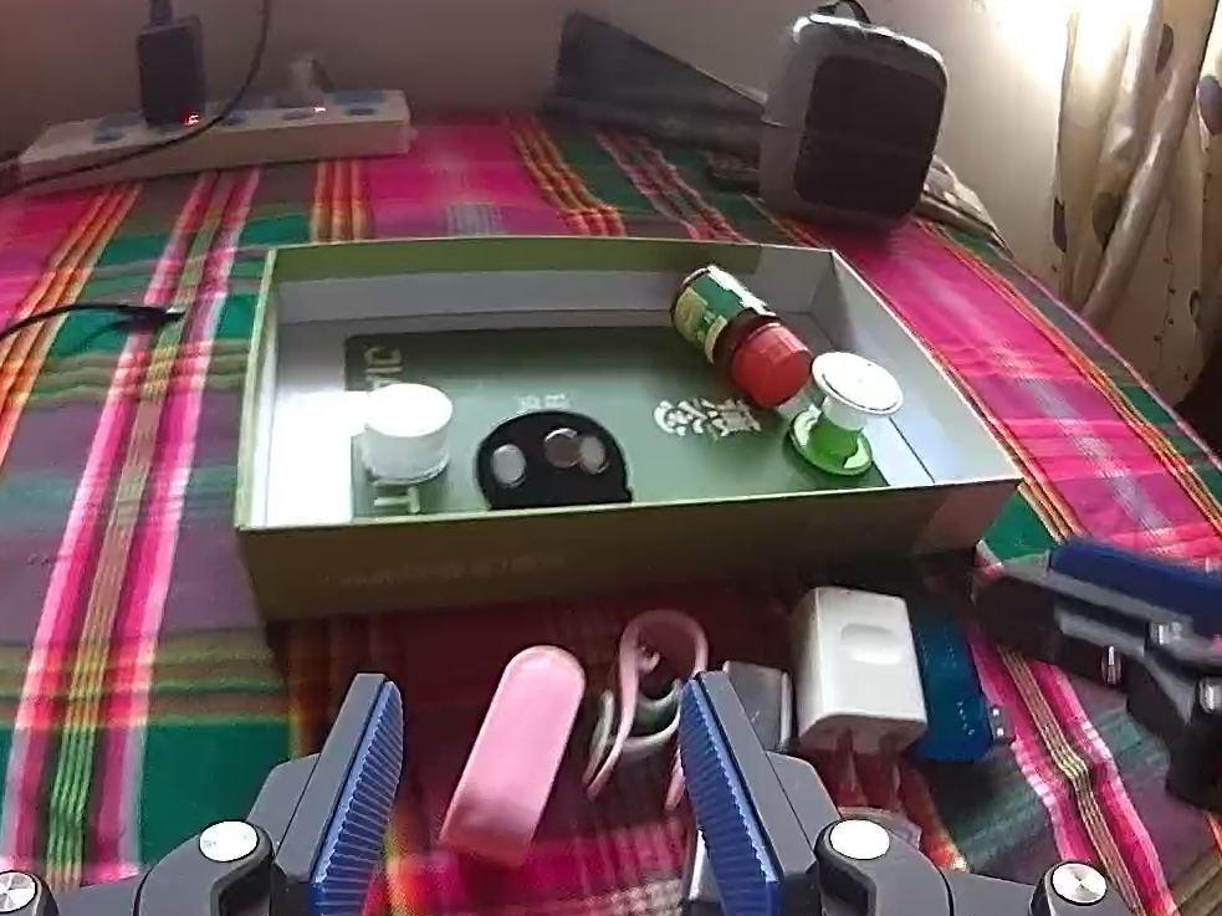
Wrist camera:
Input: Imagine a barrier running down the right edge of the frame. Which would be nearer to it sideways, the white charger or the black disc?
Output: The white charger.
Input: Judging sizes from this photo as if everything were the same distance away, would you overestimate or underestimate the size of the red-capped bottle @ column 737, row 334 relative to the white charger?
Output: Underestimate.
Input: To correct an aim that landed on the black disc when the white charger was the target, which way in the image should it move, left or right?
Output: Right.
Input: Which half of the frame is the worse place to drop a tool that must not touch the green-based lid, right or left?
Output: Right.
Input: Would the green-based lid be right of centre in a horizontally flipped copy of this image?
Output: No.
